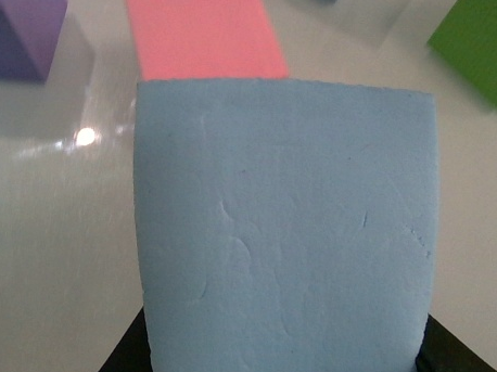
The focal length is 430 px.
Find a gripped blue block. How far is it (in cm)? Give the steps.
Position in the image: (288, 194)
Opposite edges: (139, 251), (434, 251)
Apparent size = 434 - 139 = 295 px
Actual size ≈ 4.8 cm
Distance = focal length × actual size / apparent size = 430 × 4.8 / 295 = 7.0 cm
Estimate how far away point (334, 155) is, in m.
0.071
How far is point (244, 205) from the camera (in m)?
0.069
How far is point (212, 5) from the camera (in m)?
0.185
